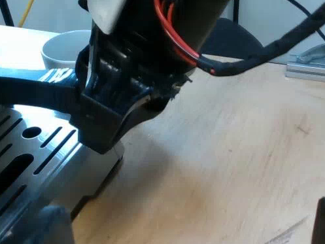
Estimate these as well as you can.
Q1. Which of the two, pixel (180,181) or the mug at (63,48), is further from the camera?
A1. the mug at (63,48)

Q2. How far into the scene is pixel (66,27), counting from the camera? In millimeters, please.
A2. 1429mm

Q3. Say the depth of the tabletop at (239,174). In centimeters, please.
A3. 41.7cm

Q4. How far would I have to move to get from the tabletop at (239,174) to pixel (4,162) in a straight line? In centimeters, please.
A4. 23.2cm

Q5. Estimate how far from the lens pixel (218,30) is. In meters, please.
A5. 1.093m

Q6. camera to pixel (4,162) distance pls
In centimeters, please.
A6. 37.0cm

